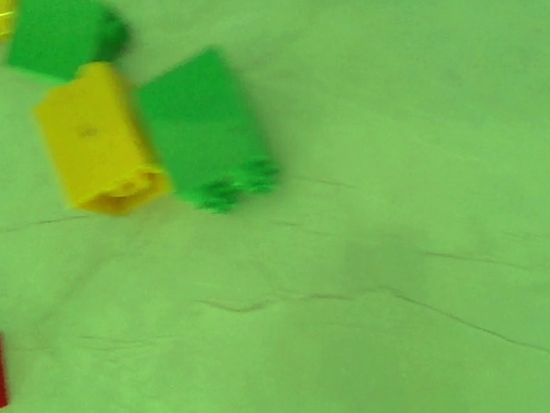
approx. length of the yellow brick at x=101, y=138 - 0.049 m
